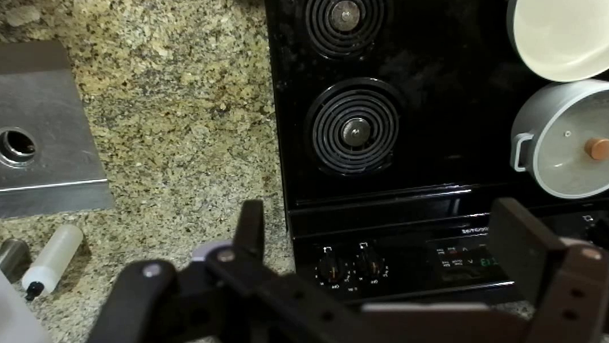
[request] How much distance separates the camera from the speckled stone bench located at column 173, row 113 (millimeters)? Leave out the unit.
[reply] 894
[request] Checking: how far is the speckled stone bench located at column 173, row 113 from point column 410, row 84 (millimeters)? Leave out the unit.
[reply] 503
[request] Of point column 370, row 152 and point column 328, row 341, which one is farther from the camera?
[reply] point column 370, row 152
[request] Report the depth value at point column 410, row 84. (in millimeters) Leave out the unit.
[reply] 871
